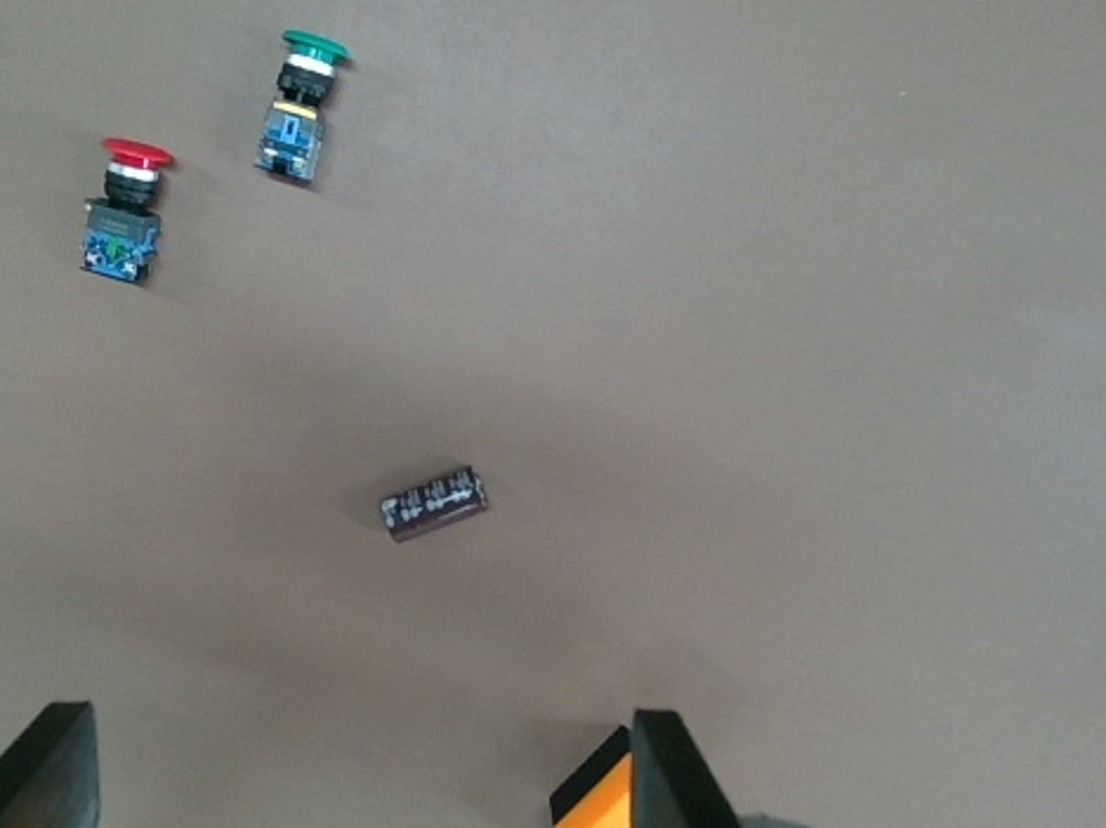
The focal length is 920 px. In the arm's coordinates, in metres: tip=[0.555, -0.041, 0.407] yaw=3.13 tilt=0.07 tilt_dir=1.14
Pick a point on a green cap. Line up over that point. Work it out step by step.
Green cap: pixel (310, 43)
Spot straight below the gripper: (426, 380)
Gap right in the image ≈ -0.061 m
Gap up in the image ≈ 0.194 m
Image right, in the arm's axes = (cos(yaw), sin(yaw)) = (cos(3.13), sin(3.13)) = (-1.000, 0.012)
Image up, in the arm's axes = (-sin(yaw), cos(yaw)) = (-0.012, -1.000)
Move = gap right × image right + gap up × image up = -0.061 × (-1.000, 0.012) + 0.194 × (-0.012, -1.000) = (0.059, -0.195) m
Target = tip + move = (0.555, -0.041) + (0.059, -0.195) = (0.614, -0.236) m
Distance to move = √(0.059² + (-0.195)²) = 0.204 m
Lined up before the move (within 0.02 m)? 0.204 ≥ 0.02, so no
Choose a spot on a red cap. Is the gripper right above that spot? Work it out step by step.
Red cap: pixel (130, 154)
Spot straight below the gripper: (426, 380)
Gap right in the image ≈ -0.164 m
Gap up in the image ≈ 0.136 m
Image right, in the arm's axes = (cos(yaw), sin(yaw)) = (cos(3.13), sin(3.13)) = (-1.000, 0.012)
Image up, in the arm's axes = (-sin(yaw), cos(yaw)) = (-0.012, -1.000)
Move = gap right × image right + gap up × image up = -0.164 × (-1.000, 0.012) + 0.136 × (-0.012, -1.000) = (0.162, -0.138) m
Target = tip + move = (0.555, -0.041) + (0.162, -0.138) = (0.717, -0.179) m
Distance to move = √(0.162² + (-0.138)²) = 0.213 m
Lined up (within 0.02 m)? 0.213 ≥ 0.02, so no
